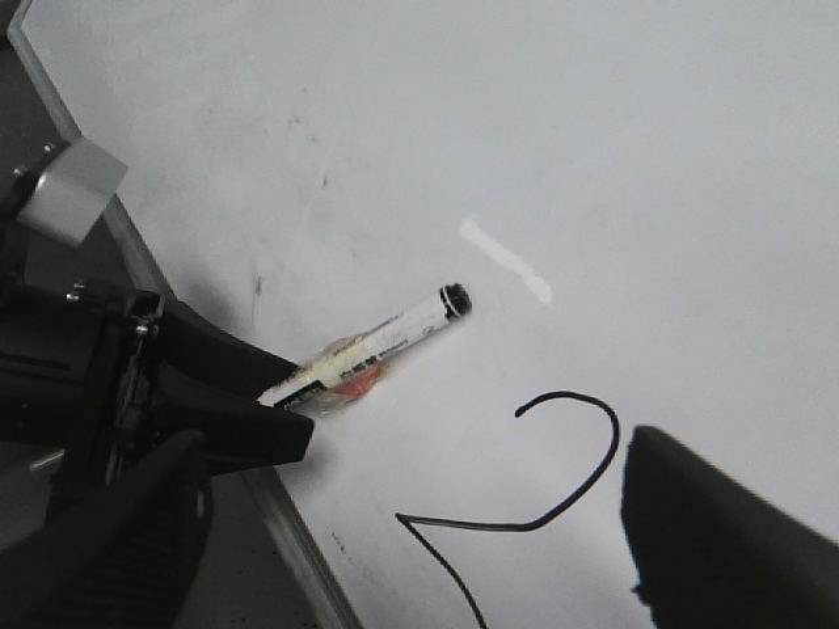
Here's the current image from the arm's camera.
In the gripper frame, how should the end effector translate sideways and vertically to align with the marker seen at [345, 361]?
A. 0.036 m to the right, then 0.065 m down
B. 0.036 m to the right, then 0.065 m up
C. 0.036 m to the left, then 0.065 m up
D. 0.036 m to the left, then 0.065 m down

D

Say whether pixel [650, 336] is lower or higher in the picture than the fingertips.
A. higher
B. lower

A

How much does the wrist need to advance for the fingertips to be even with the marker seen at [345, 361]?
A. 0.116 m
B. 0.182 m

B

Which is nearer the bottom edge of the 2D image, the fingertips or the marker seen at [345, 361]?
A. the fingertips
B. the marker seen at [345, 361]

A

